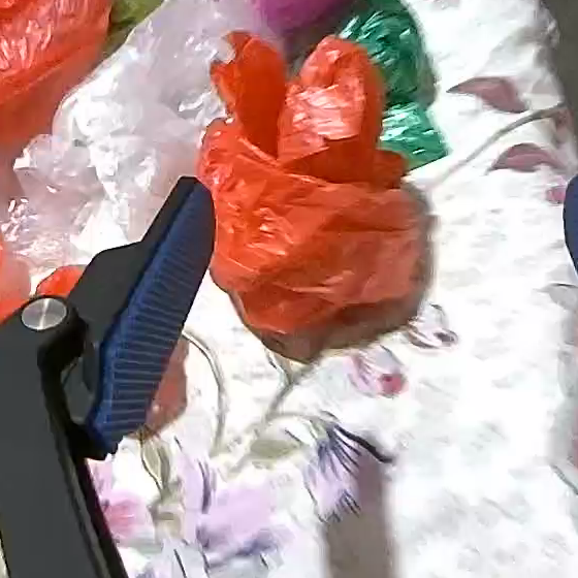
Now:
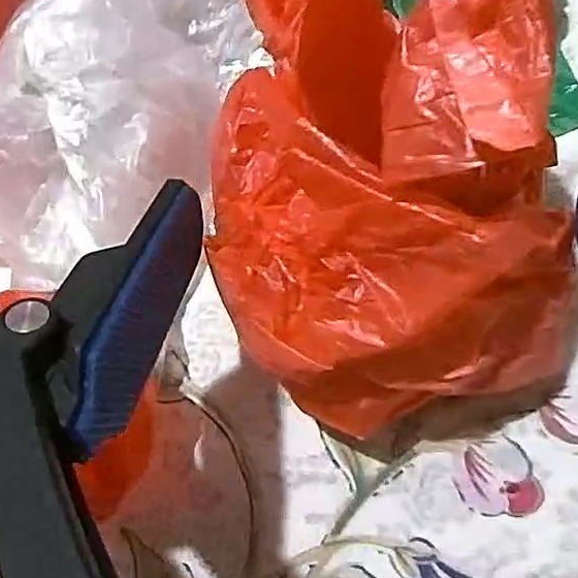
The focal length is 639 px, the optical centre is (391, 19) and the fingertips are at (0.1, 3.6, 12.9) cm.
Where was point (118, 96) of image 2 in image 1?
[136, 146]
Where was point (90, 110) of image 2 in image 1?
[118, 155]
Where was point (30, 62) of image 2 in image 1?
[78, 126]
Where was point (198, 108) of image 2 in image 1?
[186, 155]
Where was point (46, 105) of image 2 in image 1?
[90, 152]
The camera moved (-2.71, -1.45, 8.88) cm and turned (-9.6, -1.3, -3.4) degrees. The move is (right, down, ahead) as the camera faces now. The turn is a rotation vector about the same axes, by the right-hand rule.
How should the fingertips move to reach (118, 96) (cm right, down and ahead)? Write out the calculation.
Match in image 1: (136, 146)
Lens distortion: too large to triangulate
Depth ~ 14.1 cm
Right of the camera ~ -6.5 cm
Down from the camera ~ 1.8 cm
From the fingertips = (right, down, depth) - fingertips = (-6.5, 1.8, 14.1) - (0.1, 3.6, 12.9) = (-6.6, -1.8, 1.2) cm
Between the fingers? no
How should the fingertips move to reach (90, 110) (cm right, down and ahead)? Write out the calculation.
Match in image 1: (118, 155)
Lens distortion: large, but it mostly cancels out here
Corrected for the turn = (118, 155) rotated by (9.6, 1.3, 3.4) degrees = (136, 30)
Shift in y = 30 - 110 = -80 px
Pixels from centre = 30 - 19 = 11 px
Depth = (focal length * move down - pixels from centre * move ahead) / shift = (639 * (-1.45) - 11 * 8.88) / (-80) = (-926.55 - 97.68) / (-80) = -1024.23 / (-80) = 12.8 cm
Right of the camera ~ -6.6 cm
Down from the camera ~ 2.0 cm
From the fingertips = (right, down, depth) - fingertips = (-6.6, 2.0, 12.8) - (0.1, 3.6, 12.9) = (-6.7, -1.6, -0.1) cm
Between the fingers? no
